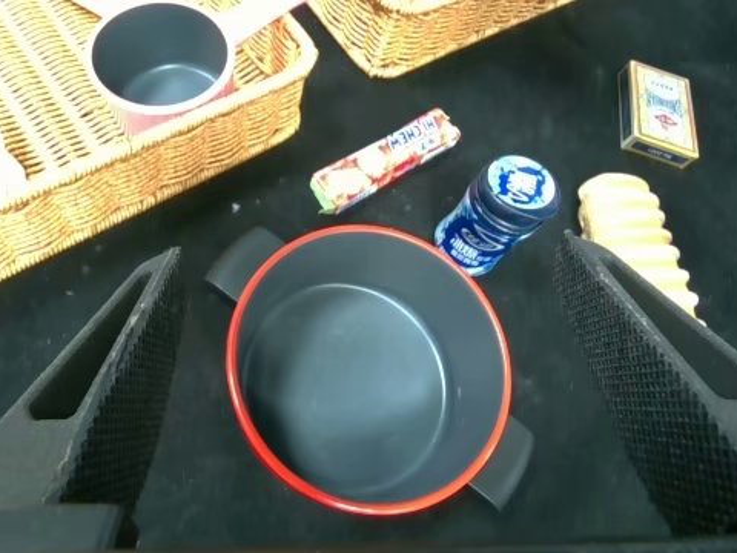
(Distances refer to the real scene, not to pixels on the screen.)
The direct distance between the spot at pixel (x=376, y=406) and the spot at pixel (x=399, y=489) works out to five centimetres.
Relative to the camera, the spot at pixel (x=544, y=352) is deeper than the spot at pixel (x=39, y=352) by eight centimetres.
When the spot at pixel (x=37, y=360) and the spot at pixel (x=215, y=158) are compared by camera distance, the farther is the spot at pixel (x=215, y=158).
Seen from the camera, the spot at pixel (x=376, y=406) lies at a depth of thirty centimetres.
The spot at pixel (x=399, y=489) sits twenty-eight centimetres from the camera.
